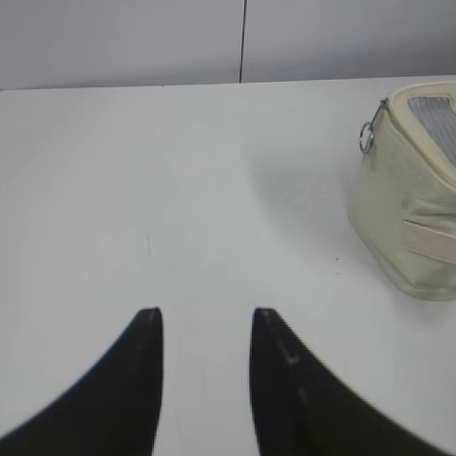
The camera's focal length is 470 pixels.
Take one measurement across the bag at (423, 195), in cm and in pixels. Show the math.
Physical size ≈ 19.6 cm
Edge pixels: (423, 85), (423, 299)
Size in pixels = 299 − 85 = 214 px
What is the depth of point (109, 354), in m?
0.092
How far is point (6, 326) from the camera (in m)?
0.424
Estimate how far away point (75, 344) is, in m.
0.409
